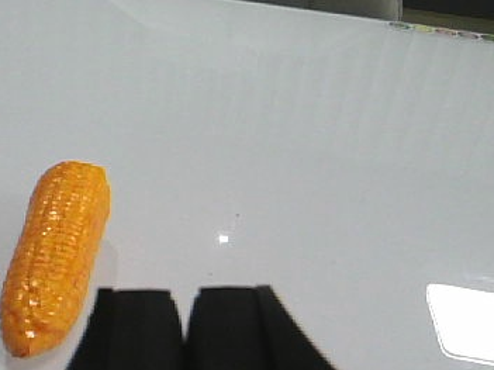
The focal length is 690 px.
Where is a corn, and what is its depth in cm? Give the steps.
Position in the image: (45, 284)
Endpoints: (16, 248), (90, 271)
Size in the image = sqrt((90 - 16)^2 + (271 - 248)^2) = 77 px
Actual size: about 3.8 cm
Distance = focal length * actual size / size in the image = 690 * 3.8 / 77 = 34.1 cm
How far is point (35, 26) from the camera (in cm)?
71.9
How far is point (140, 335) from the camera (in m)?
0.10
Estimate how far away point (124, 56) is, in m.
0.67
